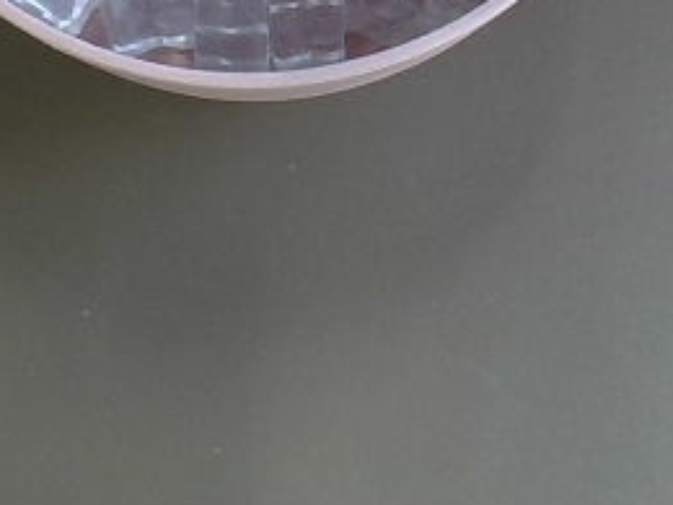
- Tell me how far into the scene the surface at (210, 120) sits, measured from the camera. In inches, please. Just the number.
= 14.3
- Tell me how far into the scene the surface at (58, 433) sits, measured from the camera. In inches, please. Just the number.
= 13.7
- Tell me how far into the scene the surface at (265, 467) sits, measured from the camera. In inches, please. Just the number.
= 13.7
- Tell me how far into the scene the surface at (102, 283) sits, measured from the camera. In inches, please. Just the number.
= 14.0
